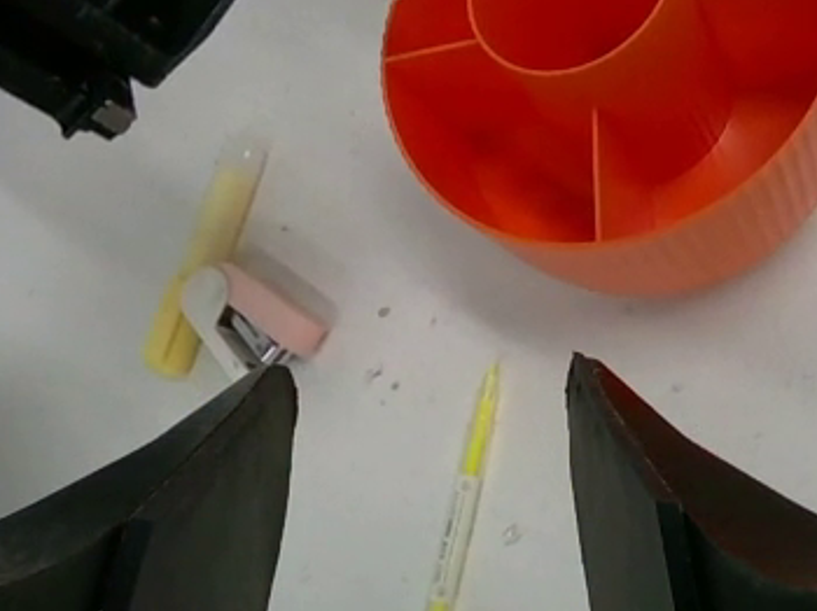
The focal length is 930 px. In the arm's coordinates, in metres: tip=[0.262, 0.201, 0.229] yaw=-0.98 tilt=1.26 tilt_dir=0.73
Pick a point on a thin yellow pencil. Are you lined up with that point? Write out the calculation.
Thin yellow pencil: pixel (454, 549)
Where the gripper would land if lowered vertically: (693, 500)
Offset right in the picture ~ -0.093 m
Offset up in the picture ~ -0.012 m
Picture right, in the arm's axes = (cos(yaw), sin(yaw)) = (cos(-0.98), sin(-0.98)) = (0.557, -0.830)
Picture up, in the arm's axes = (-sin(yaw), cos(yaw)) = (0.830, 0.557)
Move = offset right * picture right + offset up * picture up = -0.093 * (0.557, -0.830) + (-0.012) * (0.830, 0.557) = (-0.062, 0.071) m
Goal = tip + move = (0.262, 0.201) + (-0.062, 0.071) = (0.200, 0.272) m
Distance to move = sqrt((-0.062)**2 + 0.071**2) = 0.094 m
Lined up (within 0.02 m)? 0.094 >= 0.02, so no
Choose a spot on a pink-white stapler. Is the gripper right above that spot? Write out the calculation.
Pink-white stapler: pixel (253, 322)
Where the gripper would land if lowered vertically: (693, 500)
Offset right in the picture ~ -0.174 m
Offset up in the picture ~ 0.082 m
Picture right, in the arm's axes = (cos(yaw), sin(yaw)) = (cos(-0.98), sin(-0.98)) = (0.557, -0.830)
Picture up, in the arm's axes = (-sin(yaw), cos(yaw)) = (0.830, 0.557)
Move = offset right * picture right + offset up * picture up = -0.174 * (0.557, -0.830) + 0.082 * (0.830, 0.557) = (-0.029, 0.190) m
Goal = tip + move = (0.262, 0.201) + (-0.029, 0.190) = (0.233, 0.391) m
Distance to move = sqrt((-0.029)**2 + 0.190**2) = 0.192 m
Lined up (within 0.02 m)? 0.192 >= 0.02, so no
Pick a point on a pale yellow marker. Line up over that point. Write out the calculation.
Pale yellow marker: pixel (208, 257)
Where the gripper would land if lowered vertically: (693, 500)
Offset right in the picture ~ -0.209 m
Offset up in the picture ~ 0.121 m
Picture right, in the arm's axes = (cos(yaw), sin(yaw)) = (cos(-0.98), sin(-0.98)) = (0.557, -0.830)
Picture up, in the arm's axes = (-sin(yaw), cos(yaw)) = (0.830, 0.557)
Move = offset right * picture right + offset up * picture up = -0.209 * (0.557, -0.830) + 0.121 * (0.830, 0.557) = (-0.016, 0.241) m
Goal = tip + move = (0.262, 0.201) + (-0.016, 0.241) = (0.246, 0.442) m
Distance to move = sqrt((-0.016)**2 + 0.241**2) = 0.242 m
Lined up already (within 0.02 m)? 0.242 >= 0.02, so no
